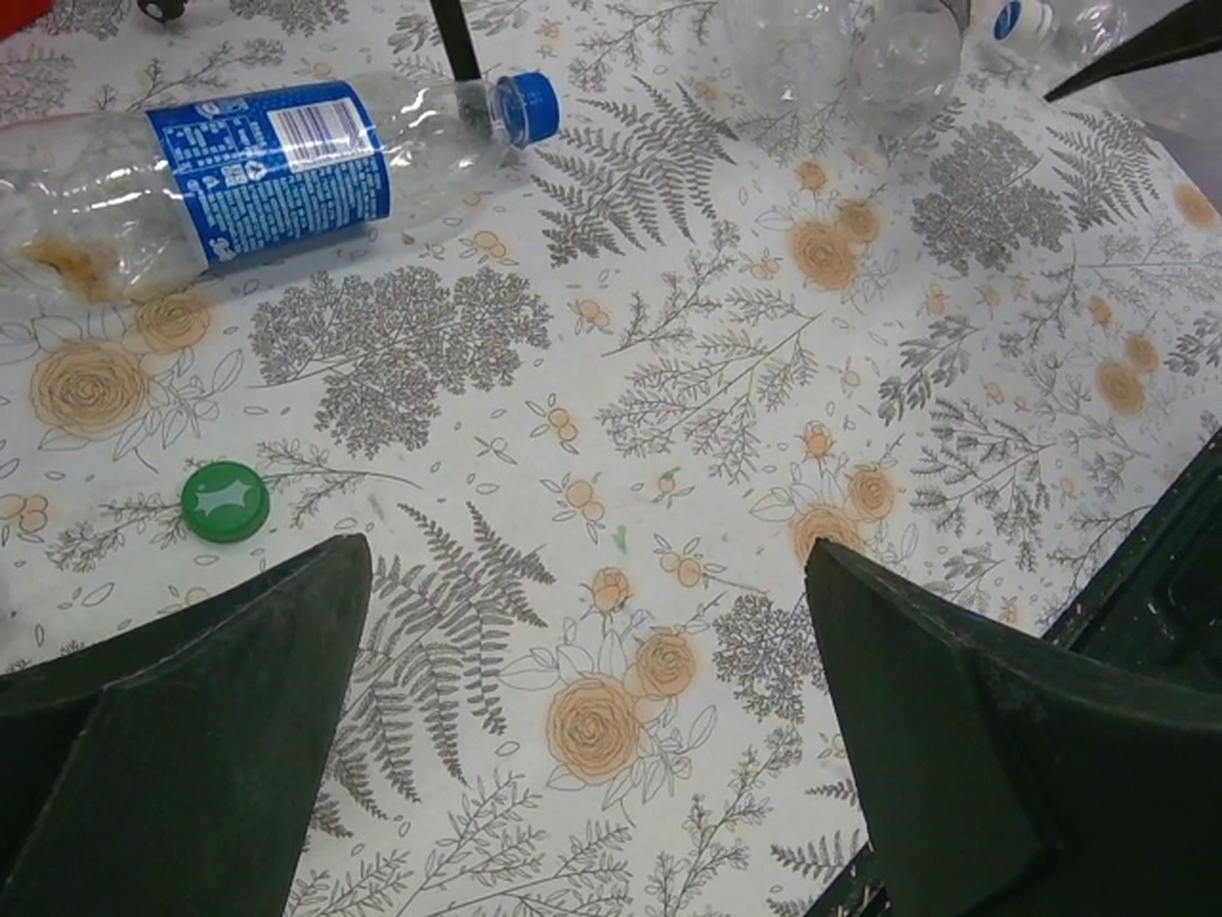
Going from the green cap at (226, 501) to the blue cap at (527, 96) in camera left/right, up/down and forward/back terms: 11 centimetres right, 18 centimetres up and 6 centimetres forward.
Horizontal move in the image needed to bring the blue cap at (527, 96) to the blue-labelled bottle: left.
Vertical direction of the blue-labelled bottle from the green cap at (226, 501) in the frame: up
